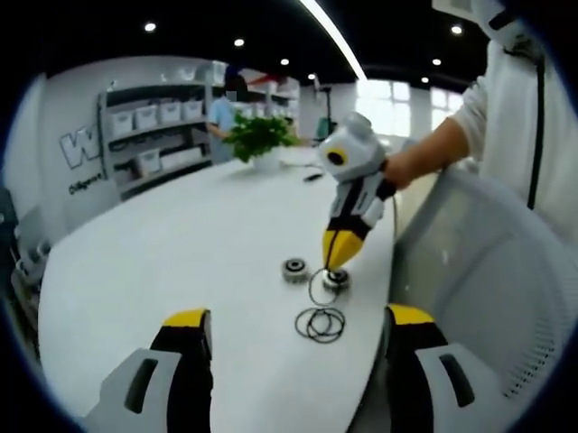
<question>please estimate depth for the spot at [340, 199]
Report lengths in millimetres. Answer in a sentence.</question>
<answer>Relative to the camera, the spot at [340, 199] sits at a depth of 261 mm.</answer>
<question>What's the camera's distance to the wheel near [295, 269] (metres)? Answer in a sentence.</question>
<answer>Measured from the camera, the wheel near [295, 269] is 0.279 m away.</answer>
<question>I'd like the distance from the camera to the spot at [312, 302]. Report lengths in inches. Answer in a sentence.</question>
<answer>The spot at [312, 302] is at a depth of 9.6 in.</answer>
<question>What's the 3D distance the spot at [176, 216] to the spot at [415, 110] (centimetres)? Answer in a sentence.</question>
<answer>The distance from the spot at [176, 216] to the spot at [415, 110] is 532.6 cm.</answer>
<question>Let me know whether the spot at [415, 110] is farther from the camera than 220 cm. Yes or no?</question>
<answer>Yes</answer>
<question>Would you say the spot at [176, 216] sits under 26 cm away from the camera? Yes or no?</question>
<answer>No</answer>
